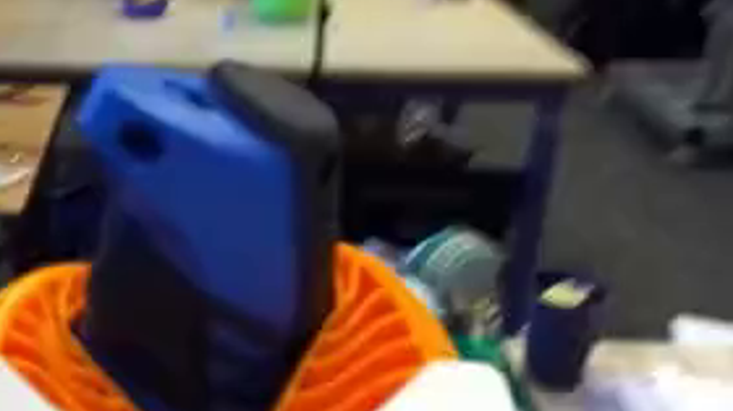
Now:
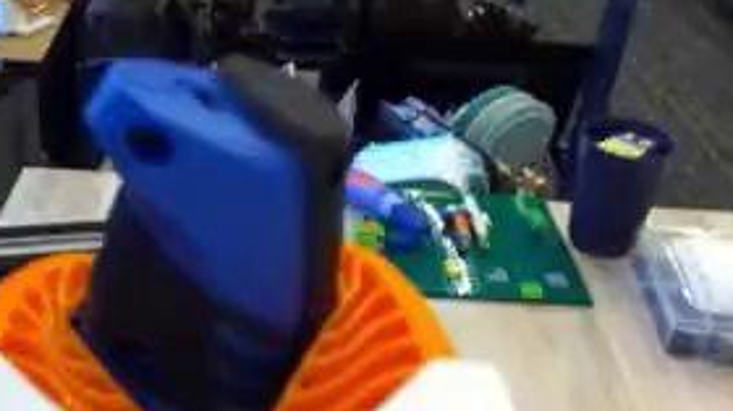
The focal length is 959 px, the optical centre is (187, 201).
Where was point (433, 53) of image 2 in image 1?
[378, 180]
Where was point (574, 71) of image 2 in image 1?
[509, 194]
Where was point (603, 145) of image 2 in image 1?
[547, 295]
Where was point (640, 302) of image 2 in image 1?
out of view
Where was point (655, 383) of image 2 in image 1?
out of view
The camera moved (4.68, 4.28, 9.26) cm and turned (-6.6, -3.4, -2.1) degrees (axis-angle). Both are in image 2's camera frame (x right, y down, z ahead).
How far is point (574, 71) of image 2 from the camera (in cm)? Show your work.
In image 1: (509, 194)
Lens distortion: small
Without the rotation = (509, 194) rotated by (6.6, 3.4, 2.1) degrees = (578, 95)
Disparity in y = 95 - 71 = 24 px
Pixels from centre = 95 - 201 = -106 px
Depth = (focal length * move down - pixels from centre * move ahead) / disparity = (959 * 4.28 - (-106) * 9.26) / 24 = (4104.52 - (-981.56)) / 24 = 5086.08 / 24 = 211.9 cm
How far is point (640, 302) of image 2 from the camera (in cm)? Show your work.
In image 1: out of view, so can't triangulate
Depth: about 77.0 cm
